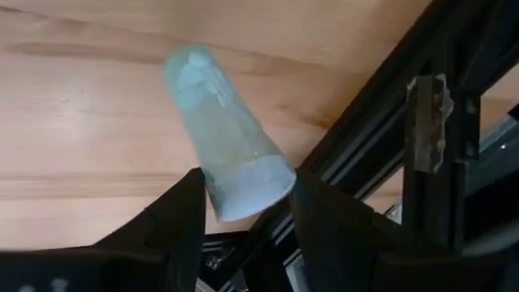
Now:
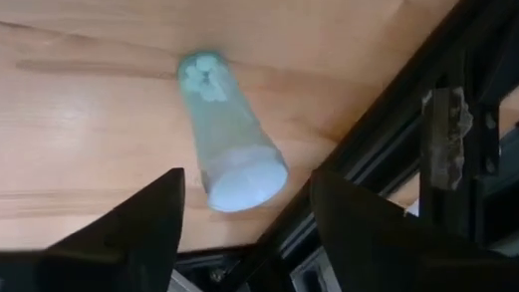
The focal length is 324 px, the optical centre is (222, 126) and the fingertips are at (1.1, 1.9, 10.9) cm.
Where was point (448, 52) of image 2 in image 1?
[432, 39]
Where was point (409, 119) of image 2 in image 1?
[396, 105]
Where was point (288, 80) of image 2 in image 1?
[276, 66]
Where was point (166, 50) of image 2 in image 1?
[156, 36]
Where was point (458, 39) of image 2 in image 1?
[441, 26]
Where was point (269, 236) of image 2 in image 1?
[262, 224]
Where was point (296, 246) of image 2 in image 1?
[287, 235]
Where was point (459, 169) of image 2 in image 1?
[441, 153]
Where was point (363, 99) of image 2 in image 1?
[351, 85]
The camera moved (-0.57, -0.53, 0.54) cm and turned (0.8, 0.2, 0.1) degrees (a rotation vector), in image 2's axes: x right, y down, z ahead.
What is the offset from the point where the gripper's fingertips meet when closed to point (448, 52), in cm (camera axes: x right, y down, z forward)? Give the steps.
Same point in image 1: (432, 39)
Lens distortion: small
With the camera's turn undone = (432, 39) rotated by (-0.8, -0.2, -0.1) degrees = (429, 44)
Parallax in x = 429 - 448 = -19 px
Pixels from centre = 429 - 222 = 207 px
Depth = (focal length * move right - pixels from centre * move ahead) / parallax = (324 * (-0.57) - 207 * 0.54) / (-19) = (-184.68 - 111.78) / (-19) = -296.46 / (-19) = 15.6 cm
Right of the camera = (x - centre x) * depth / focal length = (448 - 222) * 15.6 / 324 = 10.9 cm
Down from the camera = (y - centre y) * depth / focal length = (52 - 126) * 15.6 / 324 = -3.6 cm
From the fingertips = (right, down, depth) - fingertips = (10.9, -3.6, 15.6) - (1.1, 1.9, 10.9) = (9.8, -5.5, 4.7) cm
Between the fingers? no
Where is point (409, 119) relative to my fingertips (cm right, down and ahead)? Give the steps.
Same point in image 1: (396, 105)
Lens distortion: small
With the camera's turn undone = (396, 105) rotated by (-0.8, -0.2, -0.1) degrees = (394, 109)
Parallax in x = 394 - 409 = -15 px
Pixels from centre = 394 - 222 = 172 px
Depth = (focal length * move right - pixels from centre * move ahead) / parallax = (324 * (-0.57) - 172 * 0.54) / (-15) = (-184.68 - 92.88) / (-15) = -277.56 / (-15) = 18.5 cm
Right of the camera = (x - centre x) * depth / focal length = (409 - 222) * 18.5 / 324 = 10.7 cm
Down from the camera = (y - centre y) * depth / focal length = (119 - 126) * 18.5 / 324 = -0.4 cm
From the fingertips = (right, down, depth) - fingertips = (10.7, -0.4, 18.5) - (1.1, 1.9, 10.9) = (9.6, -2.3, 7.6) cm
Between the fingers? no
